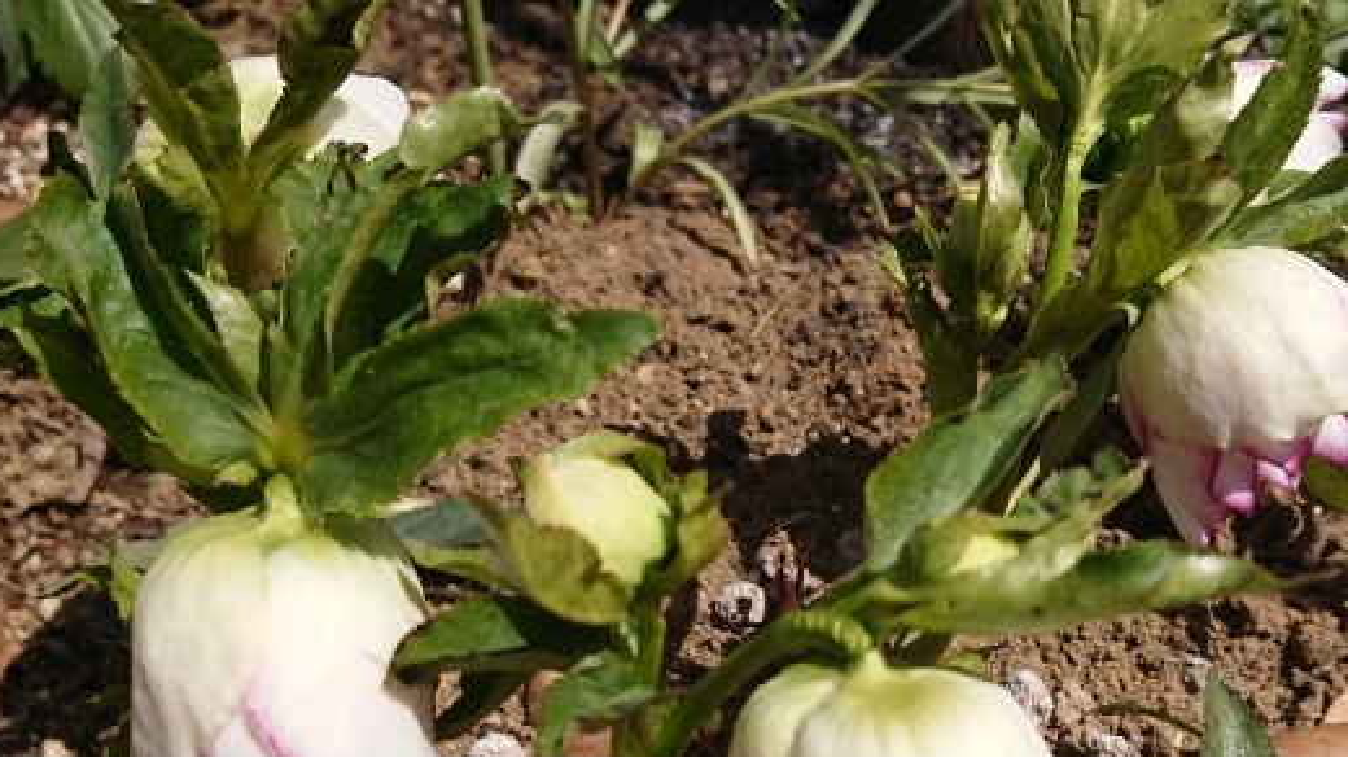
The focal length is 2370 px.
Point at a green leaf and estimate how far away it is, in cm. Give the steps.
Position in the image: (1082, 589)
Opposite edges: (890, 615), (1274, 579)
Size in pixels = √((1274 − 890)² + (615 − 579)²) = 386 px
Real size ≈ 5.3 cm
Depth = focal length × real size ÷ size in pixels = 2370 × 5.3 ÷ 386 = 32.5 cm
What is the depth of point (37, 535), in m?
0.55
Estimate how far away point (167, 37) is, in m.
0.36
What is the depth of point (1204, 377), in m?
0.40
